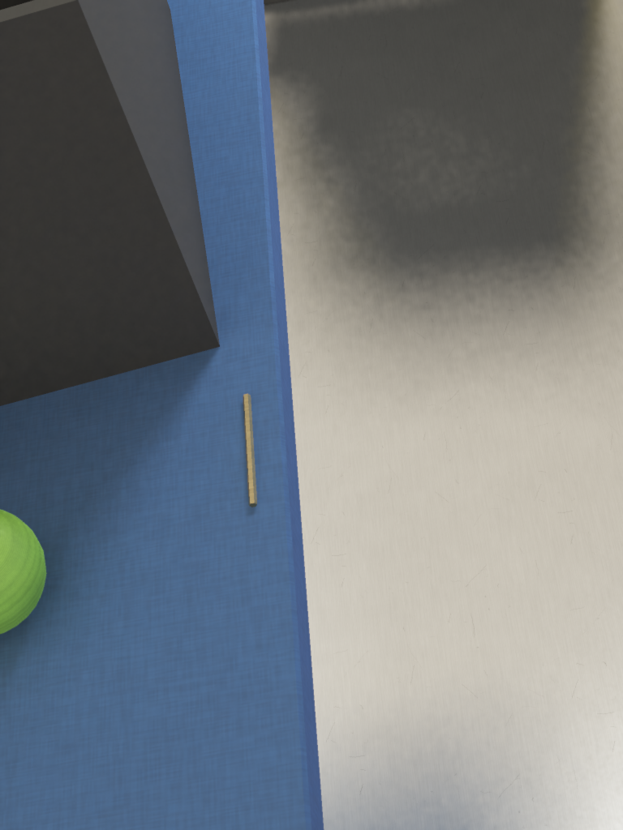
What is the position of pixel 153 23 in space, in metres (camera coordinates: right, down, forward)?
(-0.089, -0.222, 0.963)

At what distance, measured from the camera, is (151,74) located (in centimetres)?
89.0

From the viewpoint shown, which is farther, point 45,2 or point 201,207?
point 201,207

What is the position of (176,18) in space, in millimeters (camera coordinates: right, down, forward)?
(-85, -249, 1066)

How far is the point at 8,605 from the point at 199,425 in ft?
0.461

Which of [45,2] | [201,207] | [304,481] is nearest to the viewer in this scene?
[45,2]

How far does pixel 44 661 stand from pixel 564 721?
1030 millimetres

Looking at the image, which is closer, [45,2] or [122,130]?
[45,2]

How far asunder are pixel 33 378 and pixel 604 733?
98.7cm

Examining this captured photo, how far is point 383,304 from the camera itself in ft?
7.024

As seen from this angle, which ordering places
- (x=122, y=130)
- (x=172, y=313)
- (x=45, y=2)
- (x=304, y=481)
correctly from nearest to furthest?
(x=45, y=2), (x=122, y=130), (x=172, y=313), (x=304, y=481)

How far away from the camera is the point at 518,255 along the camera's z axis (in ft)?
7.021

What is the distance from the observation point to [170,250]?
2.692 feet

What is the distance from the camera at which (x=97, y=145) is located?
0.768 meters

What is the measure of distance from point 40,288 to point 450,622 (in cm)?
106.8

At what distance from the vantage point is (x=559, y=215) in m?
2.169

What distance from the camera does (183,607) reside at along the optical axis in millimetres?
774

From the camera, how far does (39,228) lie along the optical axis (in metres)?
0.799

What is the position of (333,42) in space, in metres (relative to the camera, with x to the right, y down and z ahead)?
(0.033, -0.548, 2.504)

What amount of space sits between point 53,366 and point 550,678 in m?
1.000

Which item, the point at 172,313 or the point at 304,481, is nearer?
the point at 172,313

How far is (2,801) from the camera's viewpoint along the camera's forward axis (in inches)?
28.76

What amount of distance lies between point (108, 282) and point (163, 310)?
0.111 feet
